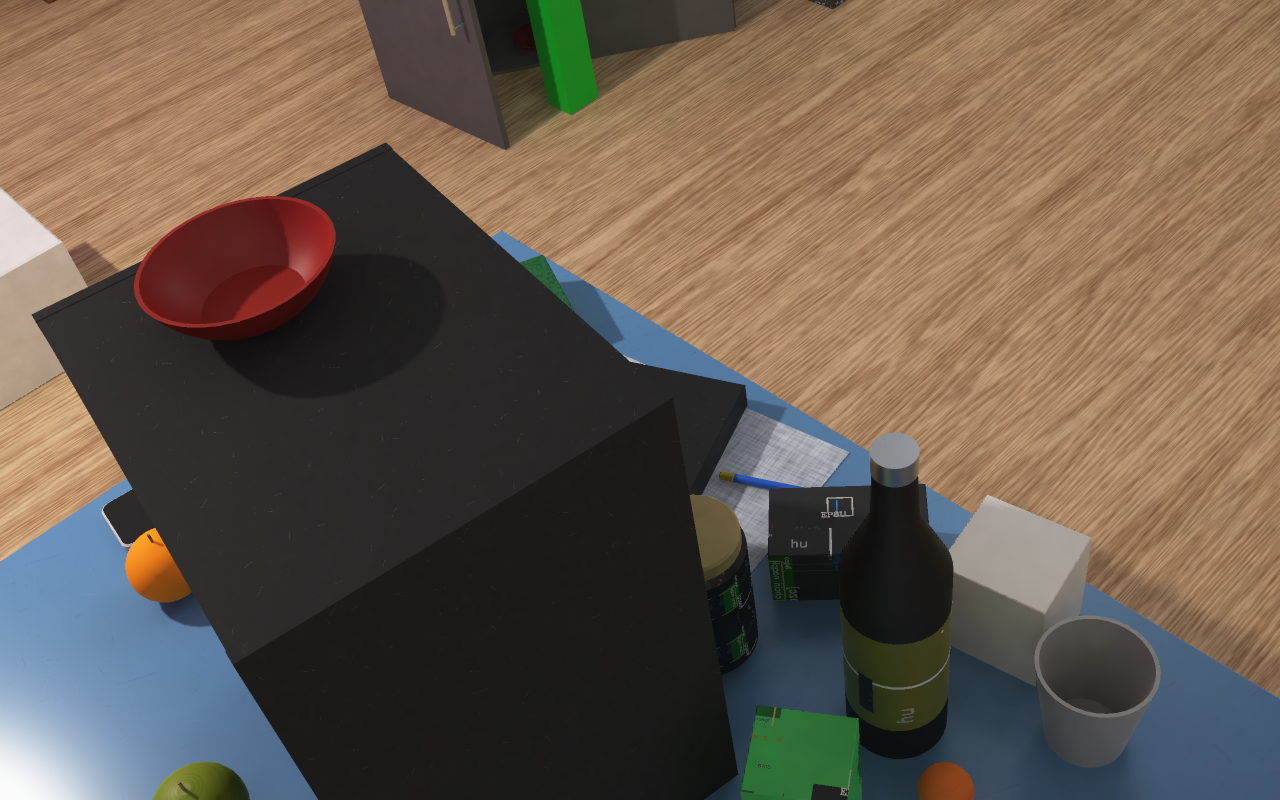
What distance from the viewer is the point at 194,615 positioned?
1.183 meters

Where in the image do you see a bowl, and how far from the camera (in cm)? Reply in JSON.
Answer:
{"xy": [237, 268], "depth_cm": 84.4}

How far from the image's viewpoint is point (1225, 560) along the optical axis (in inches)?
70.57

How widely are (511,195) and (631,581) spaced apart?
6.324 feet

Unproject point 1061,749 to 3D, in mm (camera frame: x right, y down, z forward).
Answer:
(306, 254, 960)

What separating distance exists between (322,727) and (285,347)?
0.756ft

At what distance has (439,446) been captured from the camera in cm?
71.4

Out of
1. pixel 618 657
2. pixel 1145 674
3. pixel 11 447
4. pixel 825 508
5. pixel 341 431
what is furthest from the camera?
pixel 11 447

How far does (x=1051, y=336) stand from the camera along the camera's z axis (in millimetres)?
2138

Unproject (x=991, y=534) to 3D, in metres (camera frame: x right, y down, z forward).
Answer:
(0.267, 0.102, 1.004)

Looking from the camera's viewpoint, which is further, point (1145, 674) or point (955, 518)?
point (955, 518)

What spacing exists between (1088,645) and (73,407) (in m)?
1.936

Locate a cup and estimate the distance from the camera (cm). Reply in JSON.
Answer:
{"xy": [1094, 683], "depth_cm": 98.6}

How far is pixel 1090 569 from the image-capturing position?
181.3 centimetres

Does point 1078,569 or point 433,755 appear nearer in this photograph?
point 433,755

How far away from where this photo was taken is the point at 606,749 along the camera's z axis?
2.849 ft

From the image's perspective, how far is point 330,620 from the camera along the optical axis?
0.652 metres

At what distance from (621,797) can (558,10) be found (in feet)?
6.651

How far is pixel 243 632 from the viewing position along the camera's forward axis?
64.3 centimetres
